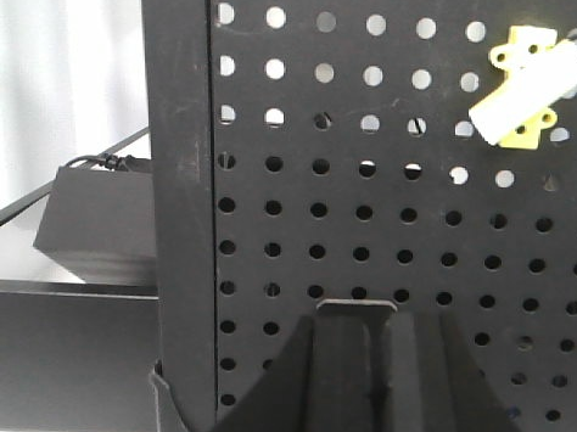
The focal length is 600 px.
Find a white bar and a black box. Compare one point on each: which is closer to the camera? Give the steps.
White bar: at (528, 94), depth ≈ 17.8 cm
Black box: at (90, 222), depth ≈ 25.4 cm
Depths: 17.8 < 25.4
Closer to the camera: white bar
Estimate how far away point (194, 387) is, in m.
0.226
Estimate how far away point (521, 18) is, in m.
0.184
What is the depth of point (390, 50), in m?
0.188
